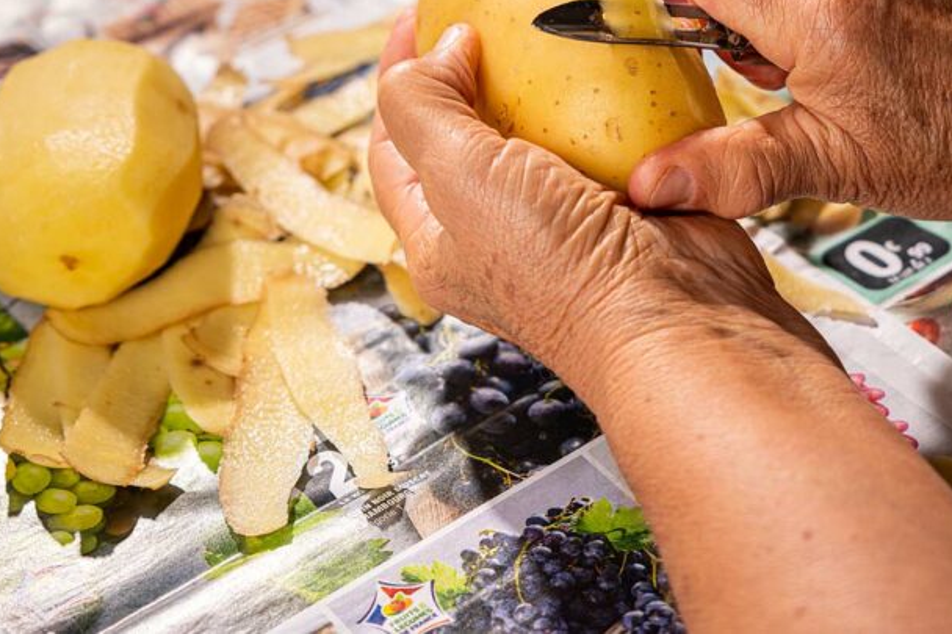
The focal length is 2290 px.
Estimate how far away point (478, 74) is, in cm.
65.4
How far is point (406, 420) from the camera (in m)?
0.688
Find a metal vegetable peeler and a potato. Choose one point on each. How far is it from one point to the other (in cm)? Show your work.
Metal vegetable peeler: at (683, 30), depth ≈ 65.2 cm
Potato: at (559, 71), depth ≈ 63.3 cm
Offset in the image plane ≈ 3.6 cm
Depth offset = 65.2 - 63.3 = 1.9 cm
Total distance = sqrt(offset in the image plane^2 + depth offset^2) = sqrt(3.6^2 + 1.9^2) = 4.1 cm
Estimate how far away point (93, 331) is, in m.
0.707
